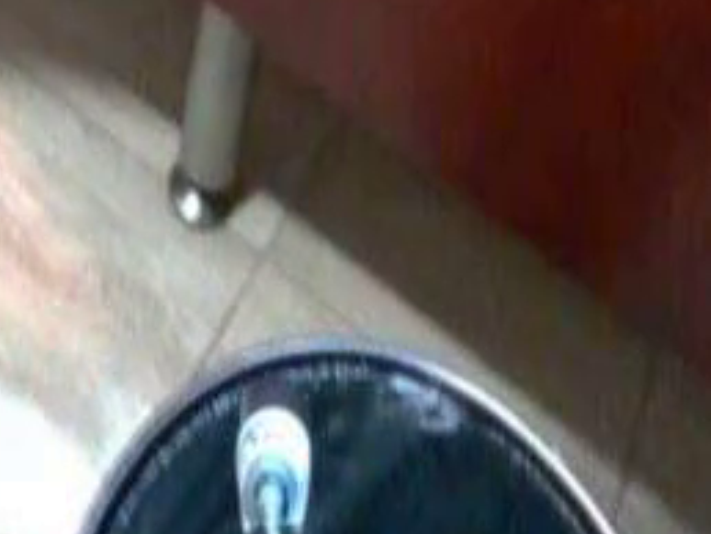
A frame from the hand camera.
What's the camera depth reading for pixel 34,158? Answer: The distance from the camera to pixel 34,158 is 69.3 cm.
What's the camera depth reading for pixel 56,513? Answer: The distance from the camera to pixel 56,513 is 57.7 cm.
What's the camera depth reading for pixel 158,320? Answer: The distance from the camera to pixel 158,320 is 66.4 cm.
What's the camera depth reading for pixel 637,403? Answer: The distance from the camera to pixel 637,403 is 76.3 cm.
What's the camera depth reading for pixel 191,210? Answer: The distance from the camera to pixel 191,210 is 70.4 cm.
What's the camera depth reading for pixel 480,185? Answer: The distance from the camera to pixel 480,185 is 52.5 cm.
So how far is pixel 480,185 from pixel 34,158? Answer: Taking depth into account, pixel 480,185 and pixel 34,158 are 36.8 cm apart.
